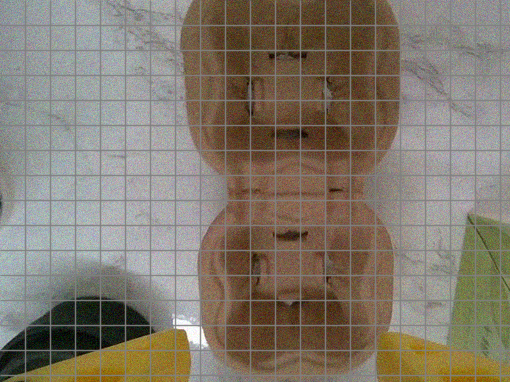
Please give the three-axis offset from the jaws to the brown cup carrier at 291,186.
right by 0.1 in, up by 0.4 in, forward by 3.8 in
